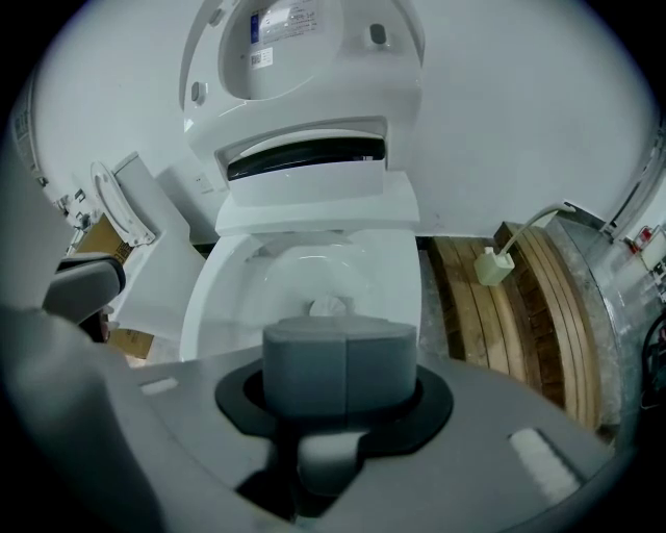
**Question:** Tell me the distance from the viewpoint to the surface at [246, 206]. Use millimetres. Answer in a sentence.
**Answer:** Relative to the camera, the surface at [246, 206] sits at a depth of 280 millimetres.

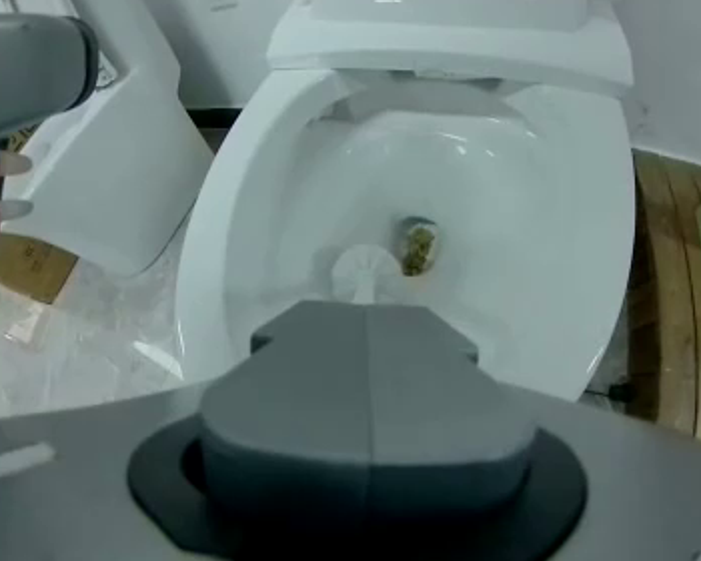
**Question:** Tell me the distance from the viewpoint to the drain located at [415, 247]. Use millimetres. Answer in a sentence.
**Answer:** Relative to the camera, the drain located at [415, 247] sits at a depth of 469 millimetres.

